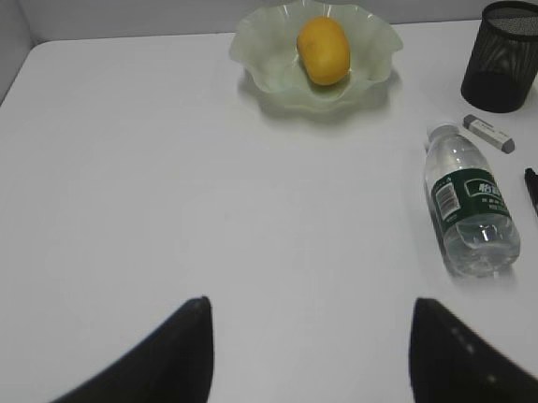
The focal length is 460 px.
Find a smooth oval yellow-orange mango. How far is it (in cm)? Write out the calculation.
Position in the image: (323, 46)
Endpoints: (301, 59), (347, 41)
Apparent span = √((347 - 301)² + (59 - 41)²) = 49 px
Physical span ≈ 6.1 cm
Depth = focal length × physical span / apparent span = 460 × 6.1 / 49 = 57.3 cm
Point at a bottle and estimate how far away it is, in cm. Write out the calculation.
Position in the image: (481, 237)
Endpoints: (435, 211), (496, 184)
Apparent span = √((496 - 435)² + (211 - 184)²) = 67 px
Physical span ≈ 5.6 cm
Depth = focal length × physical span / apparent span = 460 × 5.6 / 67 = 38.4 cm
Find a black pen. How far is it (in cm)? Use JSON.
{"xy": [533, 181], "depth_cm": 46.9}
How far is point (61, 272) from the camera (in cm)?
40.8
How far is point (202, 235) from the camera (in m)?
0.435
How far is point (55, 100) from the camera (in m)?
0.571
